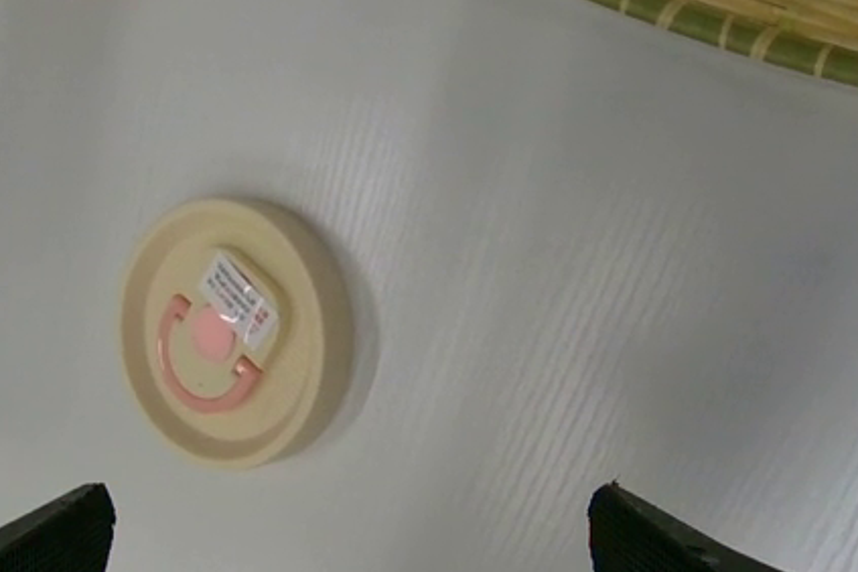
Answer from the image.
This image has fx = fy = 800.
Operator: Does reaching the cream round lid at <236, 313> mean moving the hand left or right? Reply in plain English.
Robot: Aligning the TCP with the cream round lid at <236, 313> requires a shift to the left.
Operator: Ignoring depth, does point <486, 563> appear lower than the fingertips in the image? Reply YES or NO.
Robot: YES.
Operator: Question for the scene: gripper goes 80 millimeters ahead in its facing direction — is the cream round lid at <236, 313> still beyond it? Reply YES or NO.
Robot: YES.
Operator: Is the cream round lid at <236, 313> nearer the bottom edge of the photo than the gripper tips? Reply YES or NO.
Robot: NO.
